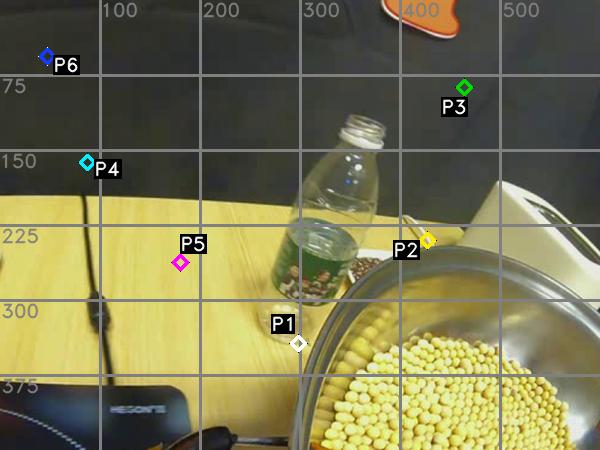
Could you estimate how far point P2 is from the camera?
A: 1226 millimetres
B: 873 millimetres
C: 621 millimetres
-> C: 621 millimetres
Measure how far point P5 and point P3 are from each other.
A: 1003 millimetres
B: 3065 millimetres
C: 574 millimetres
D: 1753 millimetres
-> C: 574 millimetres
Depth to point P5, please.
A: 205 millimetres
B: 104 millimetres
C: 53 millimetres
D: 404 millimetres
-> D: 404 millimetres
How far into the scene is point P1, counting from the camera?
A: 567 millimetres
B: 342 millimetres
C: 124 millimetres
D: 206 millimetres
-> B: 342 millimetres
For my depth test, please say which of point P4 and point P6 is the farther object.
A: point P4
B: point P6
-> A: point P4
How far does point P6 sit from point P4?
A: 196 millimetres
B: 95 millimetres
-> A: 196 millimetres
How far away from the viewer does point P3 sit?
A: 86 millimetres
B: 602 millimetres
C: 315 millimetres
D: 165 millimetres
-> B: 602 millimetres
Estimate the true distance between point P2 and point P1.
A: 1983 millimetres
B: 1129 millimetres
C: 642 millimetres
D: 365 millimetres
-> D: 365 millimetres
